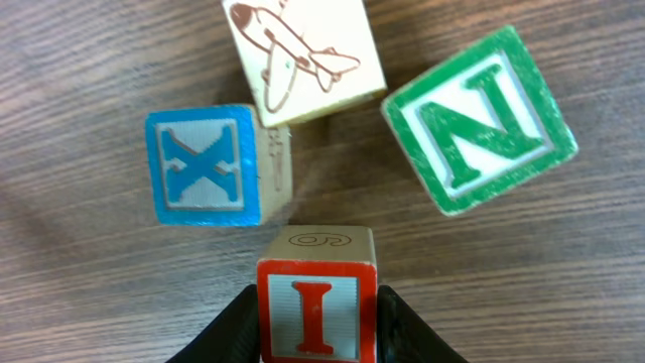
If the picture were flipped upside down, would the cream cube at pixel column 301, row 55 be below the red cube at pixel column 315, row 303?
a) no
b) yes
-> b
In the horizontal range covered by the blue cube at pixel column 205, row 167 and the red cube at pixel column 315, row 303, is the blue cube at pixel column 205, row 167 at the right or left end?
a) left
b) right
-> a
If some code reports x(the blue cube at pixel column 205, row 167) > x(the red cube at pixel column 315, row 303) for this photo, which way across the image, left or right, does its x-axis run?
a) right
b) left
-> b
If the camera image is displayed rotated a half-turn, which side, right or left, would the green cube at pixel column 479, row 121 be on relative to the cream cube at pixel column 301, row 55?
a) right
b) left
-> b
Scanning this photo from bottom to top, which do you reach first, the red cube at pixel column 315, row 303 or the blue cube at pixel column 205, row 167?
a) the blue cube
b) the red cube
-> b
